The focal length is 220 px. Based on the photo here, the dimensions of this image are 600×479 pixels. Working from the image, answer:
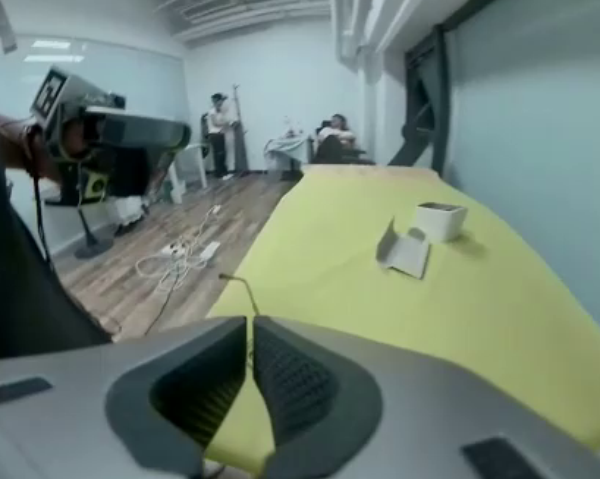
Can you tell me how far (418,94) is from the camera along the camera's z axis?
2.062 metres

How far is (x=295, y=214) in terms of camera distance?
703 millimetres

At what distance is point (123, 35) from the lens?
1459 millimetres

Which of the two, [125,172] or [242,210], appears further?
[242,210]

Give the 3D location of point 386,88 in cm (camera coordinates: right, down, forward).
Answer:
(104.3, -161.6, 210.8)

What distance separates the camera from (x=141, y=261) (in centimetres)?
155.8

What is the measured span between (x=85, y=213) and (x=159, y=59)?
2560 mm

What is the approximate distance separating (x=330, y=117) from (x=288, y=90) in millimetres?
788

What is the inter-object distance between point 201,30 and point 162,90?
1.183 metres

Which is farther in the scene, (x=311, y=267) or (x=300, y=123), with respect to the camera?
(x=300, y=123)

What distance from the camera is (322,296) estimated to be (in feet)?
1.319

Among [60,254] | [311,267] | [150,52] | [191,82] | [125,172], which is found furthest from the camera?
[191,82]

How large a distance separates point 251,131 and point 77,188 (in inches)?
143.25

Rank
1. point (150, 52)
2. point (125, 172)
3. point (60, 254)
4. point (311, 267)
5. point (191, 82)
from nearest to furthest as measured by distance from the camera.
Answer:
point (125, 172) < point (311, 267) < point (60, 254) < point (150, 52) < point (191, 82)

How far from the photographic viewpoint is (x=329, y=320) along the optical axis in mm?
357

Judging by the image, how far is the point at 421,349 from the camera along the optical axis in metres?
0.308

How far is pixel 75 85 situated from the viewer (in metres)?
0.112

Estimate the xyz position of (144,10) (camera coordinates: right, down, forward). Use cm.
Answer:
(-201.3, -319.9, 155.5)

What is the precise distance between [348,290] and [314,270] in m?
0.083

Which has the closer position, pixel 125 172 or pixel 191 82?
pixel 125 172

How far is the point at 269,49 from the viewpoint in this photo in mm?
2604

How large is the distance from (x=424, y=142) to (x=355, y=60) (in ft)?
7.144

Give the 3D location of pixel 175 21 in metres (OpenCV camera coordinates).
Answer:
(-1.881, -3.605, 2.156)
